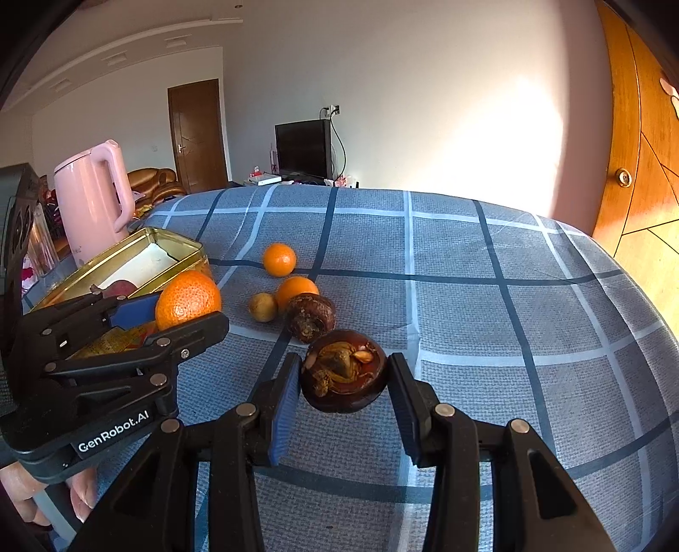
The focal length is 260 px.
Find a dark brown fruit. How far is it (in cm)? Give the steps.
Pixel: (343, 376)
Endpoints: (301, 371), (386, 371)
Apparent size = 386 - 301 = 85 px
Physical size ≈ 3.7 cm
Depth = focal length × physical size / apparent size = 260 × 3.7 / 85 = 11.3 cm
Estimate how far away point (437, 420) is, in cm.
7.1
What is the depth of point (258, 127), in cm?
252.4
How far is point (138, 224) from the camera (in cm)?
43.9
